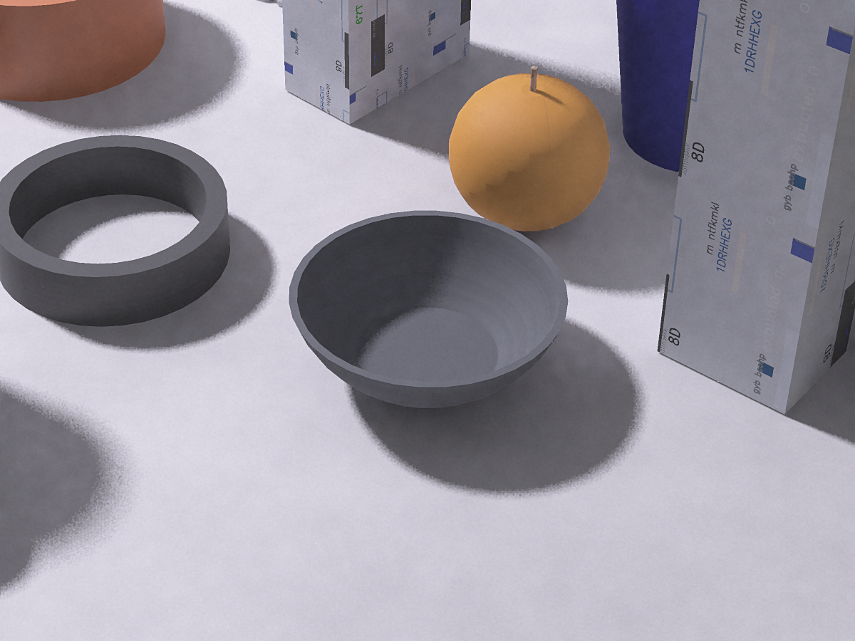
measured depth of the bowl seen at <427, 306> (metres): 0.75
measured depth of the spot at <671, 154> (metres): 0.83
measured depth of the spot at <785, 258> (metres): 0.68
measured depth of the spot at <759, 222> (metres): 0.68
measured depth of the spot at <740, 299> (metres): 0.70
